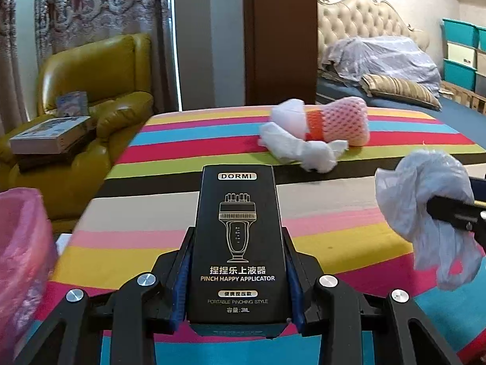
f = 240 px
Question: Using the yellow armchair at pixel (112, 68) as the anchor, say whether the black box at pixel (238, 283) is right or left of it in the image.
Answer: Right.

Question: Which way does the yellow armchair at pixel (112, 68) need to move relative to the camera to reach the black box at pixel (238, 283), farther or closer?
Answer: Closer.

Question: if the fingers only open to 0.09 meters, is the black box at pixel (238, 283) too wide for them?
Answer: No.

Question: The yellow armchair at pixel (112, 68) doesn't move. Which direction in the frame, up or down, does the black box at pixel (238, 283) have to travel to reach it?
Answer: Up.

